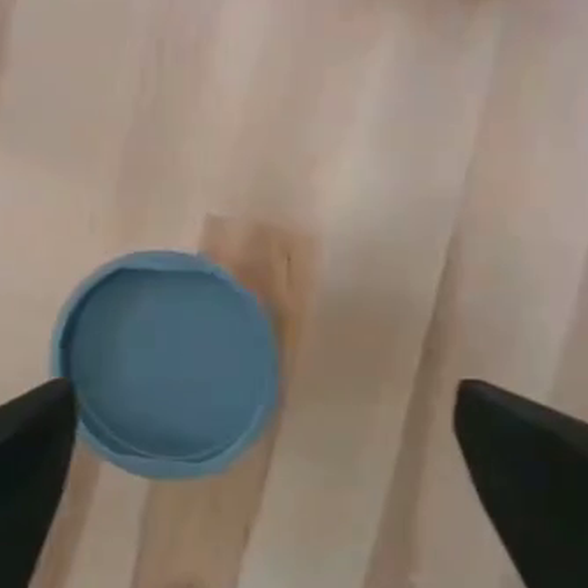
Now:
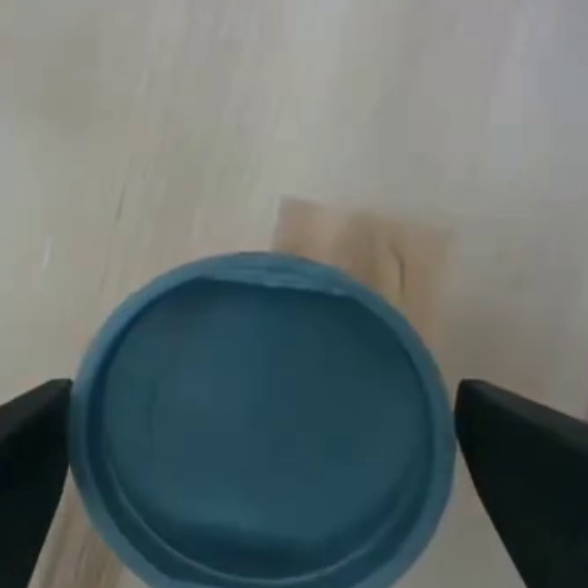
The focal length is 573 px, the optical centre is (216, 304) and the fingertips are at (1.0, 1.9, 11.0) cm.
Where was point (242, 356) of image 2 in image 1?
[161, 319]
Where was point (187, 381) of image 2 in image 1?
[127, 335]
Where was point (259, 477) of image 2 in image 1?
[173, 398]
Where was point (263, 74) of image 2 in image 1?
[193, 124]
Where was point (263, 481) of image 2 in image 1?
[176, 400]
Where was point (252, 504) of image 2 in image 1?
[170, 413]
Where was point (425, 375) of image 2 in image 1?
[273, 329]
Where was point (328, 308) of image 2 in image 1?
[204, 286]
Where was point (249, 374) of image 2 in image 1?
[166, 331]
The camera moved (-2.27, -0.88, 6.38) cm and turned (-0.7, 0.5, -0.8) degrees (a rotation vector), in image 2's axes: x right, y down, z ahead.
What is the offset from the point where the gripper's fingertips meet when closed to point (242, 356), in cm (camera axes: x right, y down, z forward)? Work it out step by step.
Match in image 1: (161, 319)
Lens distortion: small
Corrected for the turn = (161, 319) rotated by (0.7, -0.5, 0.8) degrees = (156, 311)
Parallax in x = 156 - 242 = -86 px
Pixels from centre = 156 - 216 = -60 px
Depth = (focal length · move right - pixels from centre · move ahead) / parallax = (573 · (-2.27) - (-60) · 6.38) / (-86) = (-1300.71 - (-382.8)) / (-86) = -917.91 / (-86) = 10.7 cm
Right of the camera = (x - centre x) · depth / focal length = (242 - 216) · 10.7 / 573 = 0.5 cm
Down from the camera = (y - centre y) · depth / focal length = (356 - 304) · 10.7 / 573 = 1.0 cm
Offset = (right, down, depth) - fingertips = (0.5, 1.0, 10.7) - (1.0, 1.9, 11.0) = (-0.5, -0.9, -0.3) cm
Between the fingers? yes
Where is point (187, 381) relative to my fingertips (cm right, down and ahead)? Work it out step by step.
Match in image 1: (127, 335)
Lens distortion: small
Corrected for the turn = (127, 335) rotated by (0.7, -0.5, 0.8) degrees = (122, 327)
Parallax in x = 122 - 187 = -65 px
Pixels from centre = 122 - 216 = -94 px
Depth = (focal length · move right - pixels from centre · move ahead) / parallax = (573 · (-2.27) - (-94) · 6.38) / (-65) = (-1300.71 - (-599.72)) / (-65) = -700.99 / (-65) = 10.8 cm
Right of the camera = (x - centre x) · depth / focal length = (187 - 216) · 10.8 / 573 = -0.5 cm
Down from the camera = (y - centre y) · depth / focal length = (381 - 304) · 10.8 / 573 = 1.5 cm
Offset = (right, down, depth) - fingertips = (-0.5, 1.5, 10.8) - (1.0, 1.9, 11.0) = (-1.5, -0.4, -0.2) cm
Between the fingers? yes
